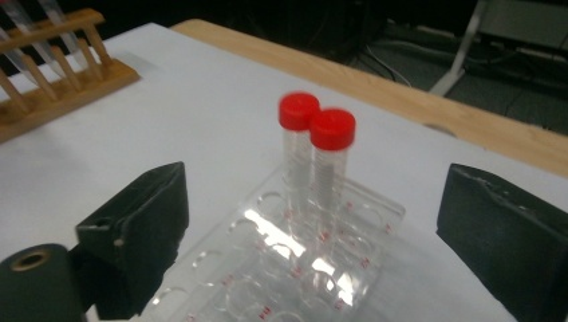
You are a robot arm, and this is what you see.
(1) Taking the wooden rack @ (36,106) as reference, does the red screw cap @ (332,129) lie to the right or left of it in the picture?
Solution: right
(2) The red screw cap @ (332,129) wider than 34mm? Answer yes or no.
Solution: no
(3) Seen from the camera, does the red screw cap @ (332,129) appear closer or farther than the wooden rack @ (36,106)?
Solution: closer
